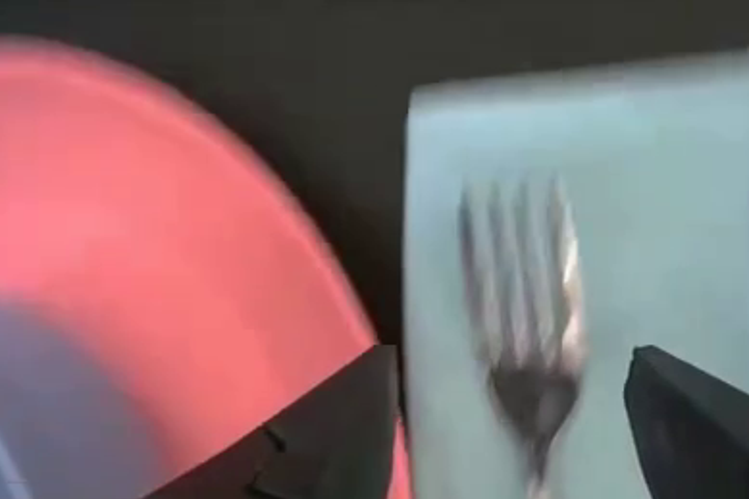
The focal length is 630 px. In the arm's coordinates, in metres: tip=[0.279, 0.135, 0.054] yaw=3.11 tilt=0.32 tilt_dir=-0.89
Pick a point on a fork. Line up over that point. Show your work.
Fork: at (526, 363)
Where the gripper would land: (553, 319)
Offset right in the picture ~ -0.007 m
Offset up in the picture ~ -0.012 m
Picture right, in the arm's axes = (cos(yaw), sin(yaw)) = (cos(3.11), sin(3.11)) = (-1.000, 0.032)
Picture up, in the arm's axes = (-sin(yaw), cos(yaw)) = (-0.032, -1.000)
Move = offset right * picture right + offset up * picture up = -0.007 * (-1.000, 0.032) + (-0.012) * (-0.032, -1.000) = (0.007, 0.012) m
New position = tip + move = (0.279, 0.135) + (0.007, 0.012) = (0.286, 0.147) m
Length of the move = sqrt(0.007**2 + 0.012**2) = 0.014 m
Lined up already (within 0.02 m)? 0.014 < 0.02, so yes
